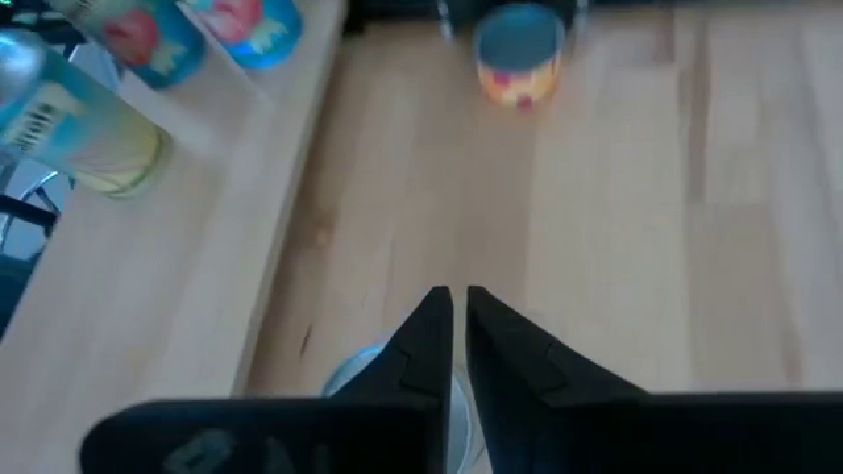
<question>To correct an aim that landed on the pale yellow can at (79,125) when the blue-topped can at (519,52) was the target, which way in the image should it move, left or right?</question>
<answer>right</answer>
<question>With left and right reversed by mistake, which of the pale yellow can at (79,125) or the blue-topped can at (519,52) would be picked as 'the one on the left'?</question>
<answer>the blue-topped can</answer>
